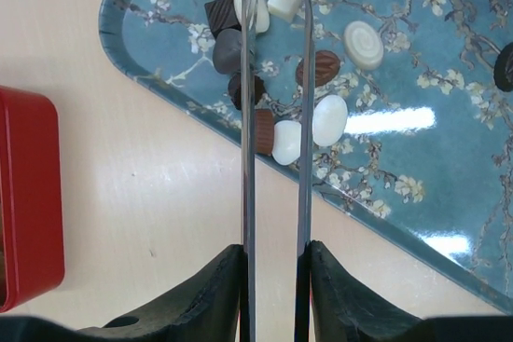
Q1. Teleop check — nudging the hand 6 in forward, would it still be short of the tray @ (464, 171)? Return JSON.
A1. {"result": false}

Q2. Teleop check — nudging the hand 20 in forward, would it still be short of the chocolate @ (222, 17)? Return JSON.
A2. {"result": false}

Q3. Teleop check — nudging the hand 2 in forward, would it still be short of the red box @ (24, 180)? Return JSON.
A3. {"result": true}

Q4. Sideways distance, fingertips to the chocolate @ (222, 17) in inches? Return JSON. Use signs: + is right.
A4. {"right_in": -1.8}

